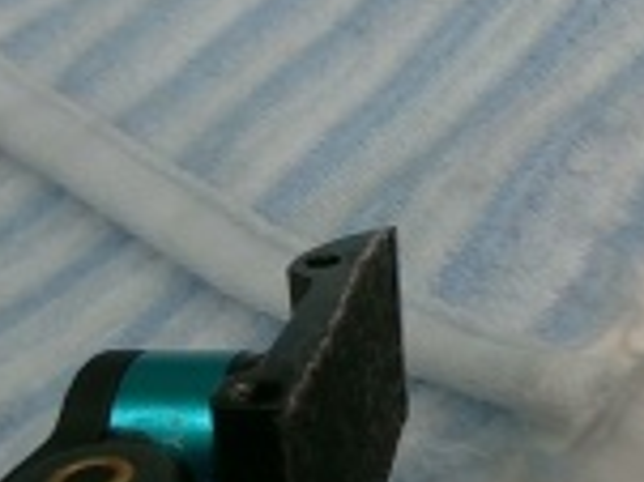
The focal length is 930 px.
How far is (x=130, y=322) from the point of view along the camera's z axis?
161 mm

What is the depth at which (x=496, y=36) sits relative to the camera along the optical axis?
18.2 cm

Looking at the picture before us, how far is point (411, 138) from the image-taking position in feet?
0.561

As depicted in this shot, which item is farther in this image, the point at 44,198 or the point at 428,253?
the point at 44,198

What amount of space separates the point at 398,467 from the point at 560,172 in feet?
0.195

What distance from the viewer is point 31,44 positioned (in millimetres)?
210

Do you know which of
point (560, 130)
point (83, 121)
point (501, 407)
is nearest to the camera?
point (501, 407)

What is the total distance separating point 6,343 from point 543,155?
94 mm

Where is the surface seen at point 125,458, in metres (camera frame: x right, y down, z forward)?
(-0.014, 0.016, 0.074)

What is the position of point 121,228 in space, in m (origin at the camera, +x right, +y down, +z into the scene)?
(-0.033, -0.002, 0.174)

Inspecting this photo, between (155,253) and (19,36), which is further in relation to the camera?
(19,36)

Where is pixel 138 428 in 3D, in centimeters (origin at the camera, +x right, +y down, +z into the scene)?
(-1.4, 1.5, 8.1)

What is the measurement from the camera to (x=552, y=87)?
0.171m

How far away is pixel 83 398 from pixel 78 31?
0.141m

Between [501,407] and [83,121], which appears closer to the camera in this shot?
[501,407]

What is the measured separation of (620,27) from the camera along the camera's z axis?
17.7cm

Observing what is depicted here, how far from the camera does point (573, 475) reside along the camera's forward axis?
0.126 m

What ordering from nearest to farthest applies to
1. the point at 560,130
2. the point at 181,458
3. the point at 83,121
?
the point at 181,458 < the point at 560,130 < the point at 83,121

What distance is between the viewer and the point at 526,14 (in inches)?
7.26

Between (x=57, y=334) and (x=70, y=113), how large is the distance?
0.168 ft

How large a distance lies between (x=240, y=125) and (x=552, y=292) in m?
0.070

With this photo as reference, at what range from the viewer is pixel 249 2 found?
20.4cm

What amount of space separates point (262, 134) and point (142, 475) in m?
0.114
